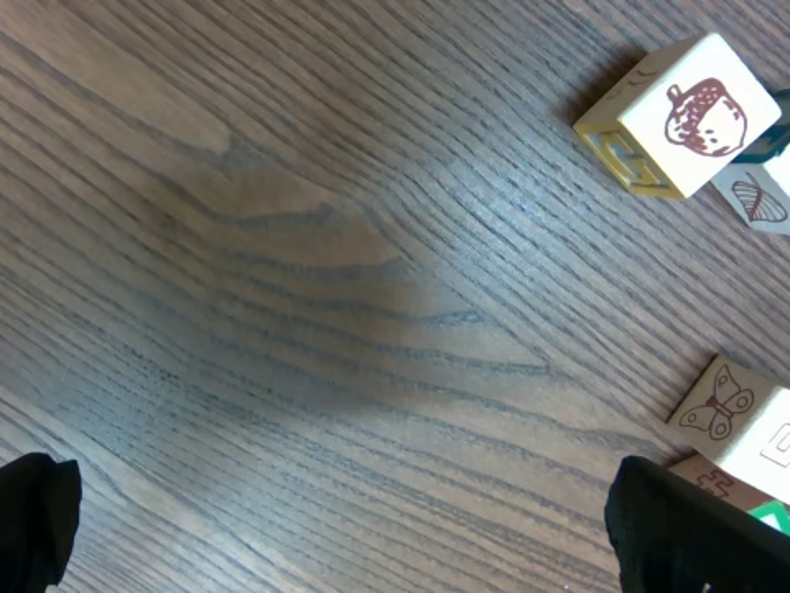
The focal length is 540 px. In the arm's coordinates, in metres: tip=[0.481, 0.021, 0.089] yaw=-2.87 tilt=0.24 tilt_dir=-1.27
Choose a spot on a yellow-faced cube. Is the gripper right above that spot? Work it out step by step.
Yellow-faced cube: pixel (688, 109)
Spot straight below the gripper: (321, 337)
Offset right in the image ≈ 0.095 m
Offset up in the image ≈ 0.073 m
Image right, in the arm's axes = (cos(yaw), sin(yaw)) = (cos(-2.87), sin(-2.87)) = (-0.963, -0.268)
Image up, in the arm's axes = (-sin(yaw), cos(yaw)) = (0.268, -0.963)
Move = offset right × image right + offset up × image up = 0.095 × (-0.963, -0.268) + 0.073 × (0.268, -0.963) = (-0.072, -0.096) m
New position = tip + move = (0.481, 0.021) + (-0.072, -0.096) = (0.409, -0.075) m
Length of the move = √((-0.072)² + (-0.096)²) = 0.120 m
Lined up (within 0.02 m)? 0.120 ≥ 0.02, so no
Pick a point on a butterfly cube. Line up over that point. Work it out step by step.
Butterfly cube: pixel (766, 434)
Spot straight below the gripper: (321, 337)
Offset right in the image ≈ 0.134 m
Offset up in the image ≈ -0.019 m
Image right, in the arm's axes = (cos(yaw), sin(yaw)) = (cos(-2.87), sin(-2.87)) = (-0.963, -0.268)
Image up, in the arm's axes = (-sin(yaw), cos(yaw)) = (0.268, -0.963)
Move = offset right × image right + offset up × image up = 0.134 × (-0.963, -0.268) + (-0.019) × (0.268, -0.963) = (-0.134, -0.018) m
New position = tip + move = (0.481, 0.021) + (-0.134, -0.018) = (0.347, 0.003) m
Length of the move = √((-0.134)² + (-0.018)²) = 0.135 m
Lined up before moving (within 0.02 m)? 0.135 ≥ 0.02, so no
